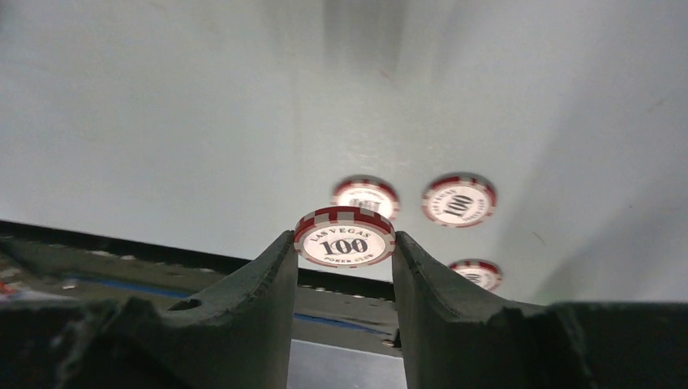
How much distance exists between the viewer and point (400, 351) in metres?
0.360

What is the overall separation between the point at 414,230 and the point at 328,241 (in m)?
0.103

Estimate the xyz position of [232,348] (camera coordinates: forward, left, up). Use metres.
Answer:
(0.065, 0.021, -0.029)

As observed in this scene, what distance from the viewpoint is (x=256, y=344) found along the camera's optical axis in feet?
0.266

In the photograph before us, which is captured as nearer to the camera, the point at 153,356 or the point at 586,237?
the point at 153,356

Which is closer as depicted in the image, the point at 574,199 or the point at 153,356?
the point at 153,356

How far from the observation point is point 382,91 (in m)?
0.156

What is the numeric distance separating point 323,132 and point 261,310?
0.366 feet

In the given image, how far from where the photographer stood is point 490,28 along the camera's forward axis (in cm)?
12.9

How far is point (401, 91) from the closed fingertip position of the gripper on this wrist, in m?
0.069

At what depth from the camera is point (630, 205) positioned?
0.180 metres

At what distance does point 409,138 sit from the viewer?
0.565 feet

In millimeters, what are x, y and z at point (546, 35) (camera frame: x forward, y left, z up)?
(128, -74, 59)

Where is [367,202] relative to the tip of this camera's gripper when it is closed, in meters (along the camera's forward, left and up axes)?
(0.058, -0.013, 0.014)

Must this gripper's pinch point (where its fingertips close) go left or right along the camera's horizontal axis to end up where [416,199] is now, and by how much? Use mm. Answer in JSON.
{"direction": "right", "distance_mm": 41}

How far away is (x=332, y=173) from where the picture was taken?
0.653ft

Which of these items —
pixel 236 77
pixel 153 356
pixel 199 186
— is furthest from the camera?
pixel 199 186

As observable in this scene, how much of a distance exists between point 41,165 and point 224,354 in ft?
0.864

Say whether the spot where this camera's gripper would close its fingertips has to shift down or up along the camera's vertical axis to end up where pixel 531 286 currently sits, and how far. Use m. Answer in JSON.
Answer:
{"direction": "down", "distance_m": 0.048}

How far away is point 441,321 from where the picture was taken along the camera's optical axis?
0.070 m

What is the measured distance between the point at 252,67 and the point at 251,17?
22mm

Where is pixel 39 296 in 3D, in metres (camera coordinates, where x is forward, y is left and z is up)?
(0.419, 0.373, -0.123)

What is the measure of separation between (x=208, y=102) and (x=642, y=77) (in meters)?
0.189

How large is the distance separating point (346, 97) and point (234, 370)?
0.125 meters

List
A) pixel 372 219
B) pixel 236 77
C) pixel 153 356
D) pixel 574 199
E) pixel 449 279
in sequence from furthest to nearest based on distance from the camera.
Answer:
1. pixel 574 199
2. pixel 236 77
3. pixel 372 219
4. pixel 449 279
5. pixel 153 356

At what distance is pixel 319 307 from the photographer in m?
0.323

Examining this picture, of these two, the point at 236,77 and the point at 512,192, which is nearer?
the point at 236,77
